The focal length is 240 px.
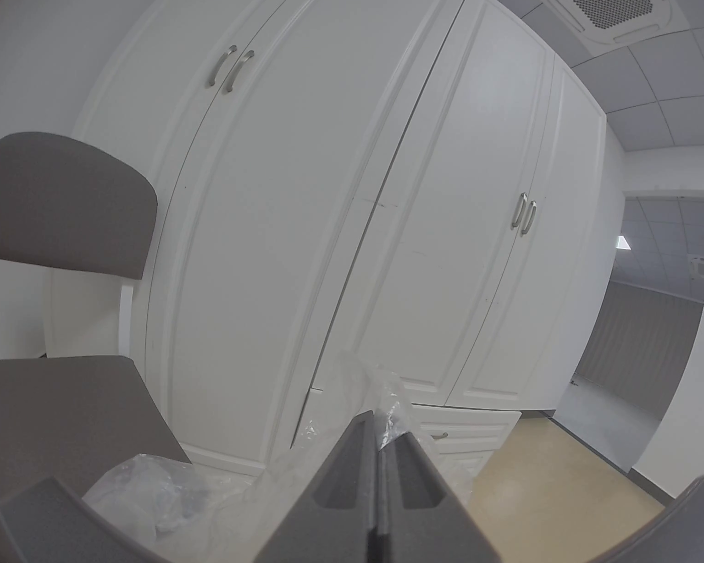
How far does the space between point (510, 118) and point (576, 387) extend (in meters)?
5.540

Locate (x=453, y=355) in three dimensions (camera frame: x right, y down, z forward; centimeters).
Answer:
(27.5, 20.1, 58.7)

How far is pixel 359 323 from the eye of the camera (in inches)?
20.51

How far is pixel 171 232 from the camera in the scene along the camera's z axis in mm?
418

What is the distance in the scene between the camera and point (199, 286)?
44.7cm

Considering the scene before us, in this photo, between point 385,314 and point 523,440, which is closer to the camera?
point 385,314

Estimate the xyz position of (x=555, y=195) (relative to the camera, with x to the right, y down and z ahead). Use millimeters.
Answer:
(630, -282, 562)

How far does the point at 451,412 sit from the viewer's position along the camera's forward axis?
2.006 ft

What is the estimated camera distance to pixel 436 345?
1.870 feet

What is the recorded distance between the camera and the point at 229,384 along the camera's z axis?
1.614 ft

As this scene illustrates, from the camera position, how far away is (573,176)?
0.564 m

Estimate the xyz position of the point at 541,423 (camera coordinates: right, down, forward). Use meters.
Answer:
(1.663, 1.257, 1.483)

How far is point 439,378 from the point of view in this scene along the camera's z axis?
1.943 ft

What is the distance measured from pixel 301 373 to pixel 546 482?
1.506 m

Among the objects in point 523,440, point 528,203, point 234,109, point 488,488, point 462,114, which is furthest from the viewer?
point 523,440

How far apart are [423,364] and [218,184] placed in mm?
623

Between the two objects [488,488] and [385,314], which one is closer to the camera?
[385,314]

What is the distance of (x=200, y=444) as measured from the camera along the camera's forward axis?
50.4cm

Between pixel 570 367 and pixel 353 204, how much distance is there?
96.88 inches

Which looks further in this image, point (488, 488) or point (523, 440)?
point (523, 440)

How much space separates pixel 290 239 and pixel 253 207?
0.096 metres

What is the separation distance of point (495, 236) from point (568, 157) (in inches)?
18.27

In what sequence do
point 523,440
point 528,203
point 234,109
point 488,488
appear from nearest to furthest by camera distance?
point 234,109 < point 528,203 < point 488,488 < point 523,440
